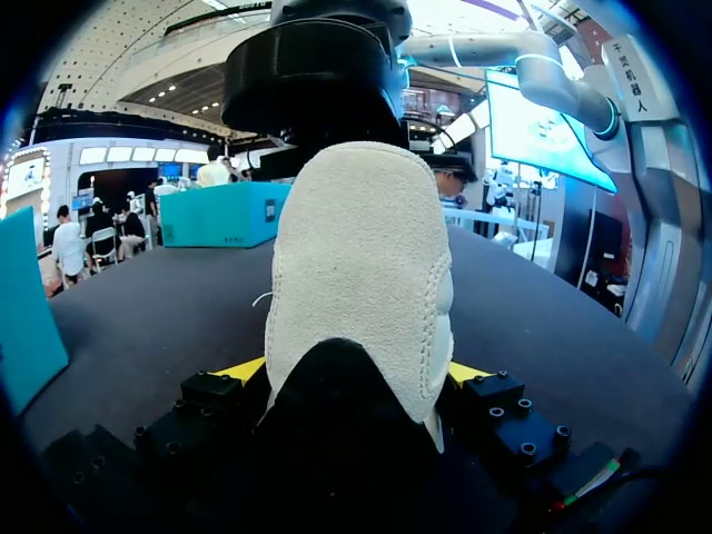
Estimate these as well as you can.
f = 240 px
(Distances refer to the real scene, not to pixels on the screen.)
Prompt: Between the spot at pixel <462, 381> and the spot at pixel <467, 317>, how far is it?
Response: 0.157m

Prompt: how far behind the spot at pixel <369, 138>, depth-wise, is the spot at pixel <243, 240>?
Response: 0.345m

Prompt: What depth would a depth sensor at the camera report for the spot at pixel <472, 250>?
Response: 0.515m

Prompt: is the camera less than 0.79m away from the spot at pixel <166, 248>
Response: yes

Prompt: Please verify whether the lens is less than 0.15m from the spot at pixel <467, 317>.
Response: no

Prompt: I want to know how far the spot at pixel <462, 381> is from the camera.
Response: 0.077m

